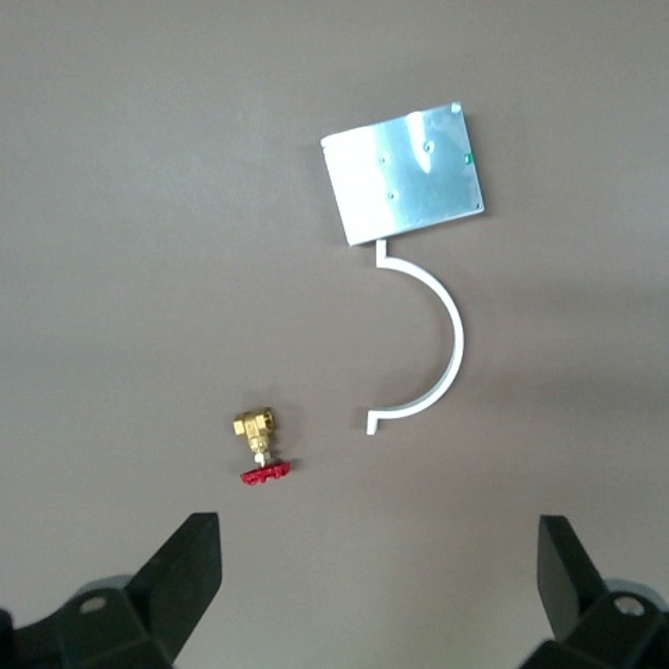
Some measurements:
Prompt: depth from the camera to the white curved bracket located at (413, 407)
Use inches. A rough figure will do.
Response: 22 in

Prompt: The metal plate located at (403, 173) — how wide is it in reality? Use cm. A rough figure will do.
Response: 13 cm

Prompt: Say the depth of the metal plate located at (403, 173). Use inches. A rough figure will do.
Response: 19 in

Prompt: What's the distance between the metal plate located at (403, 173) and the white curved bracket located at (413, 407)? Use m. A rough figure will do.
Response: 0.23 m

